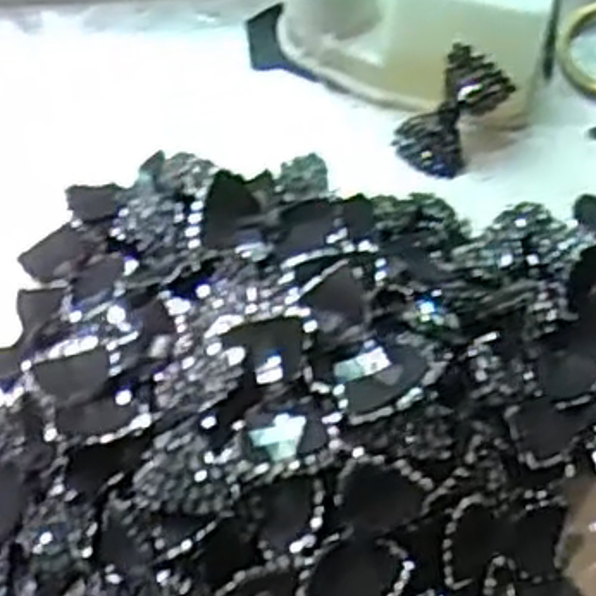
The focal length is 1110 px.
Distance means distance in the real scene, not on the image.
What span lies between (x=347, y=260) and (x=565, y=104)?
0.332 meters

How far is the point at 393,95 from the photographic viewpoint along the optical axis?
86.1 cm

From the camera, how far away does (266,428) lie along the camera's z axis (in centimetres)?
59.8

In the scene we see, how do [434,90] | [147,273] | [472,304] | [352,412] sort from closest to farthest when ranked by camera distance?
[352,412] < [472,304] < [147,273] < [434,90]

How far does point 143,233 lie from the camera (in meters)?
0.779

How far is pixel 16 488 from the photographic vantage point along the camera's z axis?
2.164 feet

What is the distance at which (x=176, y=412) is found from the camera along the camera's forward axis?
1.970 feet

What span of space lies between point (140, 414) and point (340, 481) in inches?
4.74

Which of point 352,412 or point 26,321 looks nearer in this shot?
point 352,412

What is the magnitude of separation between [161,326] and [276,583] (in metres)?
0.173

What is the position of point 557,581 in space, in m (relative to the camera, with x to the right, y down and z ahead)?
(0.162, 0.176, 0.671)

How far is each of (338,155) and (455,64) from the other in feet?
0.354

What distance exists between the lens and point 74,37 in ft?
2.958

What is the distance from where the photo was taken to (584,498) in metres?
0.703

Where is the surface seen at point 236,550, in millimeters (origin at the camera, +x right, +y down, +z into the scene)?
(-34, 140, 607)

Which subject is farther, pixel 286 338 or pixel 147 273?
pixel 147 273

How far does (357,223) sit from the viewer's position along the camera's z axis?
73.3 centimetres

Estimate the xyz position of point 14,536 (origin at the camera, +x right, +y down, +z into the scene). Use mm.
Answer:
(-170, 143, 657)

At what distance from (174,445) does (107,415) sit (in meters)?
0.054

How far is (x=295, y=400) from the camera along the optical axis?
1.990 ft

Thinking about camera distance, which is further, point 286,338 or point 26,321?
point 26,321

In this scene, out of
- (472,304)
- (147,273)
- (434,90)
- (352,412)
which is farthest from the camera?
(434,90)

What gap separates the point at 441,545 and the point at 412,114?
359 millimetres
